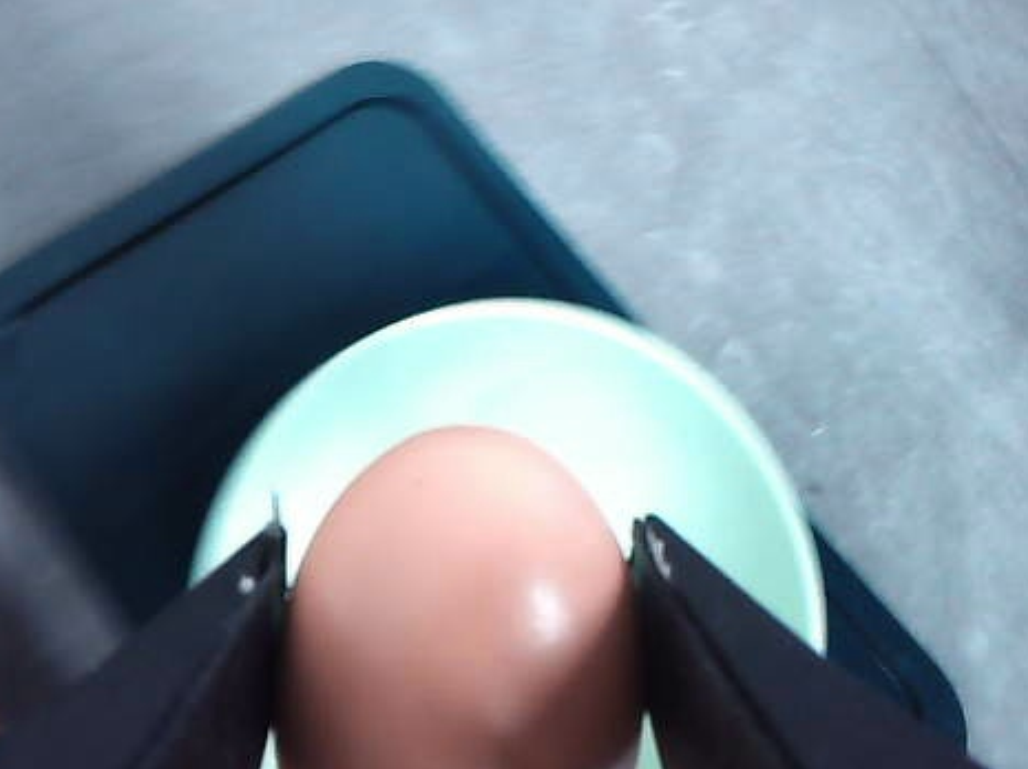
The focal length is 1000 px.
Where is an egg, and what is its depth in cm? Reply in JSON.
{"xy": [463, 679], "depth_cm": 9.5}
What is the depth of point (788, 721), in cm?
8.2
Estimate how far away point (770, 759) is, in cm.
8.0
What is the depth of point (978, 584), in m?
0.299
